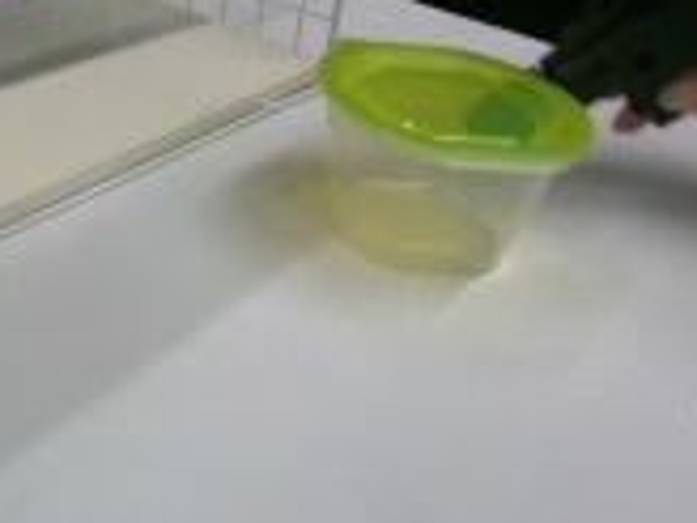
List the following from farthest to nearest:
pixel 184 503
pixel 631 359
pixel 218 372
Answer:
pixel 631 359, pixel 218 372, pixel 184 503

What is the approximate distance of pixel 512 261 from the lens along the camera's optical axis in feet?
1.294

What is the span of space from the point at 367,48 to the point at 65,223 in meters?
0.147

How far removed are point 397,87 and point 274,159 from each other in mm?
68

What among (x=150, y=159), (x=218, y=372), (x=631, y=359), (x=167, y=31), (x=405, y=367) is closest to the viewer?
(x=218, y=372)

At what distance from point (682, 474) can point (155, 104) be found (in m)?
0.258

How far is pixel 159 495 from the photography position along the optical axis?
0.248 metres

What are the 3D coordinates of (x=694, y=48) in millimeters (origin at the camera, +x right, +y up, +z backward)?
(133, 84, -387)

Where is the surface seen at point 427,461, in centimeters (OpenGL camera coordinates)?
(2.1, -5.8, -28.5)

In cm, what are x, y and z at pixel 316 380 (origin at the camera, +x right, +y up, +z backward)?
(-1.2, -3.8, -30.4)

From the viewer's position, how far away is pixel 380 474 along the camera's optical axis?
0.276m

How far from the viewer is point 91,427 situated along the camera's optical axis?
0.858 feet

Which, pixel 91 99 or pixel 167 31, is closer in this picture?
pixel 91 99

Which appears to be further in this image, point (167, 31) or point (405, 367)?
point (167, 31)

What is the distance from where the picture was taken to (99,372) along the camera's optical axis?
28.1cm

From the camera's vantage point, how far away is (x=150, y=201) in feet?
1.226

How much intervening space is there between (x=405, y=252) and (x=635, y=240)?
0.395 feet

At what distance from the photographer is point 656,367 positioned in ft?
1.157

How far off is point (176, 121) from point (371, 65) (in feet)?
0.298

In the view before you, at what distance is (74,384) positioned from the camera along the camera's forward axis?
27.4cm

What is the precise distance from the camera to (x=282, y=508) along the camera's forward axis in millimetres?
255

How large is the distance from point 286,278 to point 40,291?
9.2 cm

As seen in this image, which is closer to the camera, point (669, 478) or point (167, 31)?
point (669, 478)
